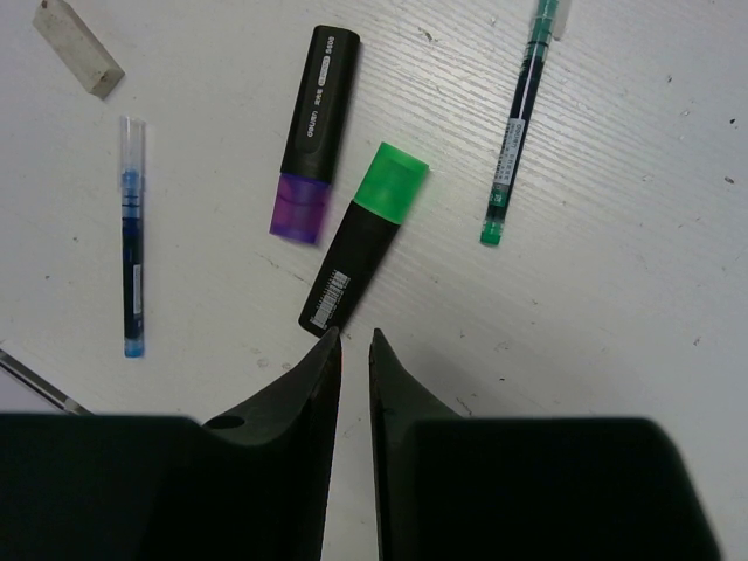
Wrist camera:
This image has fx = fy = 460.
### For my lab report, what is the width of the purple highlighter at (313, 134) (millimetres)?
Around 26 mm

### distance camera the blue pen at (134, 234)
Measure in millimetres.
Around 266 mm

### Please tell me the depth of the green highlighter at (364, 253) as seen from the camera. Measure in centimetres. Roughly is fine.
Around 23 cm

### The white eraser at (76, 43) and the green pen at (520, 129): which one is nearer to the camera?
The green pen

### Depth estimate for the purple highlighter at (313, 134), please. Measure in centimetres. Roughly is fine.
Around 22 cm

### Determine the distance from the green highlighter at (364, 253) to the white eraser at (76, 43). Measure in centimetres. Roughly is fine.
Around 20 cm

